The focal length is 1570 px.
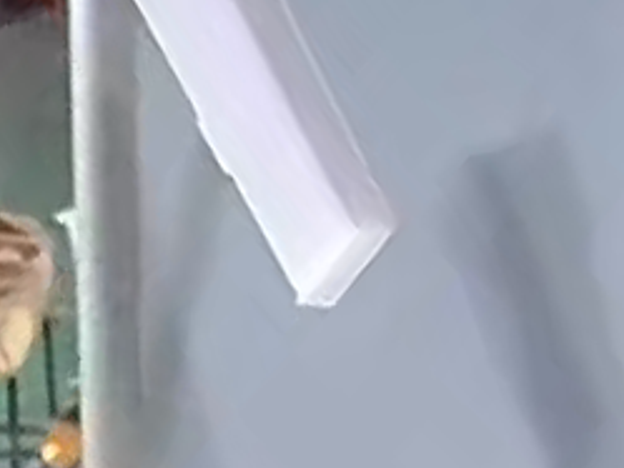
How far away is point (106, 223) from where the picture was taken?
1.489 m

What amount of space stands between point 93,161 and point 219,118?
606 mm

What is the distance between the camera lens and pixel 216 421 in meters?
1.621

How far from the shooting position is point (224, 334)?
1.553 metres

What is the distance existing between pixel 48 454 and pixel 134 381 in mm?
1196

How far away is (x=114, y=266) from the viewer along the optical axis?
150.2 centimetres

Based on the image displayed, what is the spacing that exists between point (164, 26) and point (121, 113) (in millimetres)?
585

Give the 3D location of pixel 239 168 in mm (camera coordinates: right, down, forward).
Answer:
(-41, -37, 891)

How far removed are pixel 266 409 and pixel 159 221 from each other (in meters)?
0.270

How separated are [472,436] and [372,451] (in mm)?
111

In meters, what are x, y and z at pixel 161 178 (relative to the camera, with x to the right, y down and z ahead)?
(-0.139, -0.051, 1.446)

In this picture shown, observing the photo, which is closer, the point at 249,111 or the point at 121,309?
the point at 249,111

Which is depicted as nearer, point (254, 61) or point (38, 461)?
point (254, 61)

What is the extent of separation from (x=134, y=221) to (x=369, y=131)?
0.244 m

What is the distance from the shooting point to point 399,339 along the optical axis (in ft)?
5.122

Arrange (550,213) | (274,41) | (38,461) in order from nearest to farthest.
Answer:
(274,41), (550,213), (38,461)

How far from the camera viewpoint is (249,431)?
1.634 metres

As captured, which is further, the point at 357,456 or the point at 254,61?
the point at 357,456

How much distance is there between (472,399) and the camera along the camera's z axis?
158.0 cm

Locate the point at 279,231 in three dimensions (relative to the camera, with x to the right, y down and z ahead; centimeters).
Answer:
(-1.9, -0.1, 89.9)

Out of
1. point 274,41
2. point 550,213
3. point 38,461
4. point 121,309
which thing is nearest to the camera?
point 274,41

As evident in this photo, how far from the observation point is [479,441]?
1620 millimetres

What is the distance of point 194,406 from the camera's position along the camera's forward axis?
1.605 meters
